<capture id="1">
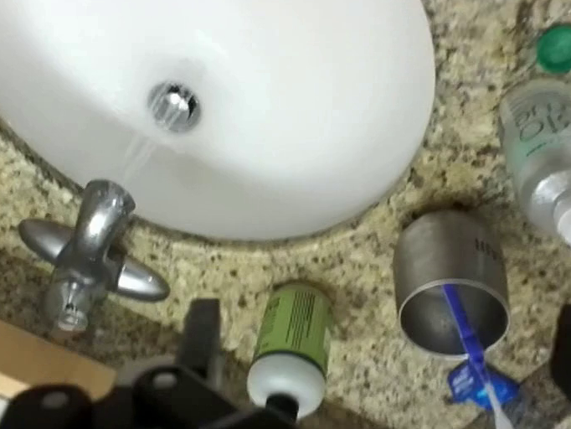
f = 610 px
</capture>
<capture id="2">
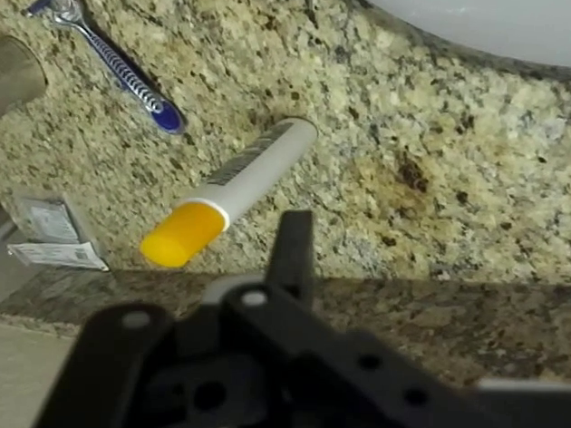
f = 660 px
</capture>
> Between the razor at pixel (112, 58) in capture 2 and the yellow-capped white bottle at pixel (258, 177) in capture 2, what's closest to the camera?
The yellow-capped white bottle.
